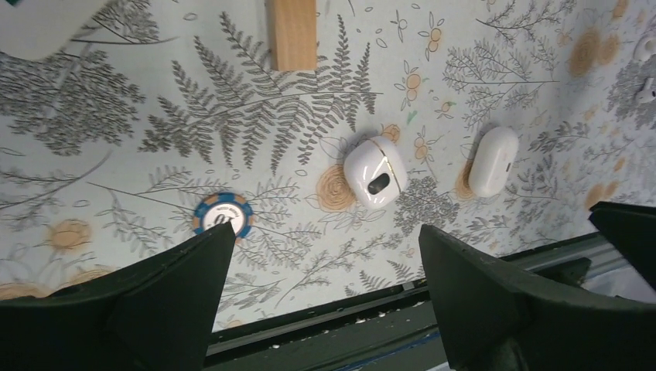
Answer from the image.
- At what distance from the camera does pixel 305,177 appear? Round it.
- 24cm
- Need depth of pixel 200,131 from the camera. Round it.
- 20cm
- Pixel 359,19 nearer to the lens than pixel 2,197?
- Nope
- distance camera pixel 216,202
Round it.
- 22cm
